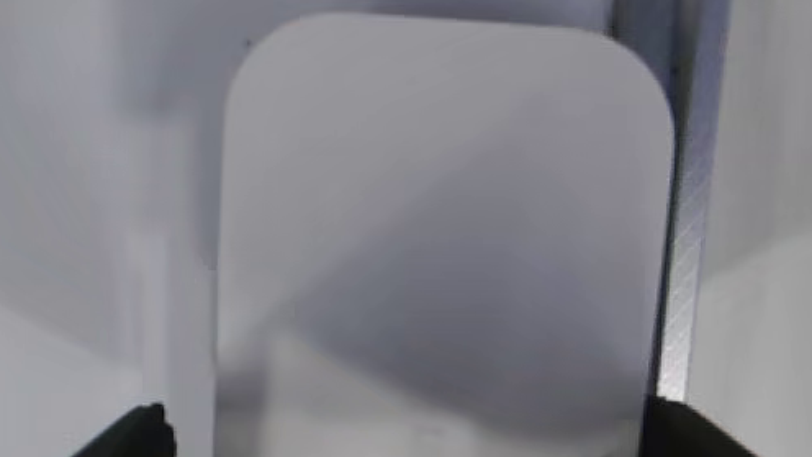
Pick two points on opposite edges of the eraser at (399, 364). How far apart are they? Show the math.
True span ≈ 6.1 cm
Opposite edges: (218, 357), (646, 375)
Apparent span = sqrt((646 - 218)^2 + (375 - 357)^2) = 428 px
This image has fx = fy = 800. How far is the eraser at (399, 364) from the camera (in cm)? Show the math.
Distance from the camera = focal length * true span / apparent span = 800 * 6.1 / 428 = 11.4 cm
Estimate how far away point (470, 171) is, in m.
0.113
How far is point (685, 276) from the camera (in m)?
0.135
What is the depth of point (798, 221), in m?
0.141
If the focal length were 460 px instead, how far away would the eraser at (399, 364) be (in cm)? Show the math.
Distance from the camera = focal length * true span / apparent span = 460 * 6.1 / 428 = 6.6 cm
